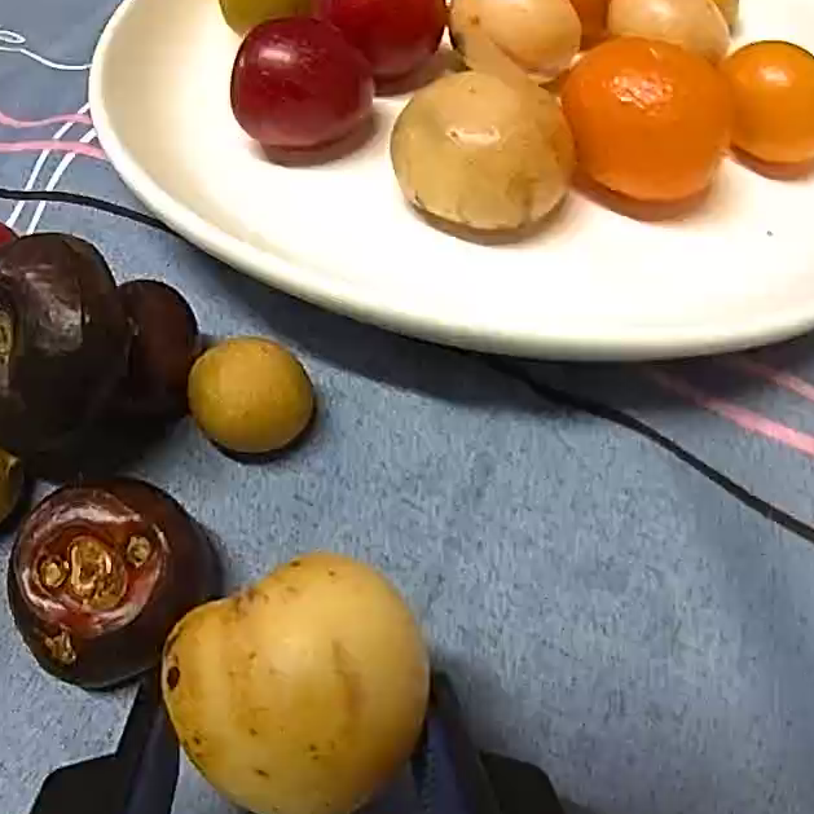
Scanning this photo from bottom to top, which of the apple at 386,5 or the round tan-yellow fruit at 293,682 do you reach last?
the apple
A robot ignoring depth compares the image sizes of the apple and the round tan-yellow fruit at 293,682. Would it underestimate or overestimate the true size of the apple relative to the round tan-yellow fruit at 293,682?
underestimate
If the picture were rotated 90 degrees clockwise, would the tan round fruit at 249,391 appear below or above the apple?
above
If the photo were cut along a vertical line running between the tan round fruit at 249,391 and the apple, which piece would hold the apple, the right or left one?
right
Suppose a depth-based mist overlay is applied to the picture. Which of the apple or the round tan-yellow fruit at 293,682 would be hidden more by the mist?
the apple
